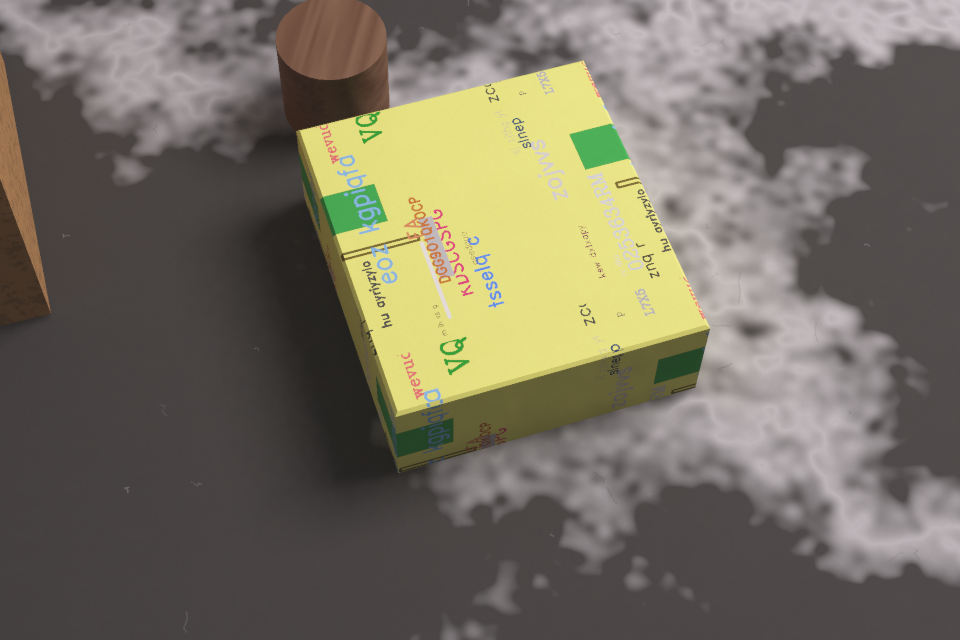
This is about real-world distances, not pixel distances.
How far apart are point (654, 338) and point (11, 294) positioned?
155mm

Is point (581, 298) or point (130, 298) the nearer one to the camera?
point (581, 298)

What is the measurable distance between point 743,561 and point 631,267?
0.238 ft

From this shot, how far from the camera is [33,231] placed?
1.384 ft

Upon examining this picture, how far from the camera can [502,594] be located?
1.243ft

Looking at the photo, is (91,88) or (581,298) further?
(91,88)

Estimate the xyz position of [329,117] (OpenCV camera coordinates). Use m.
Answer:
(-0.039, -0.053, 0.435)

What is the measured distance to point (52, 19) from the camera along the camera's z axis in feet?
1.535

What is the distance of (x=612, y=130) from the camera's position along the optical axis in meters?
0.413

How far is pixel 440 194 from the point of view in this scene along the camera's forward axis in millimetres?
402

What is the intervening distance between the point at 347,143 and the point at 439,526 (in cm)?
9.6

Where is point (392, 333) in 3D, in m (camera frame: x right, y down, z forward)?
(-0.020, 0.003, 0.381)

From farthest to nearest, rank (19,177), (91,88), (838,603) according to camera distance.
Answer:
(91,88) > (19,177) > (838,603)

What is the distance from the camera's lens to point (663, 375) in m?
0.396

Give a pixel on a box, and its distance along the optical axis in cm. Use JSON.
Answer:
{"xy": [498, 264], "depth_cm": 39.2}

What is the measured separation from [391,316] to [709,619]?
0.325 ft

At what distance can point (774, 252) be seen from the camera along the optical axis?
0.430 m

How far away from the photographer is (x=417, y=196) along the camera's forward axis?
402 mm
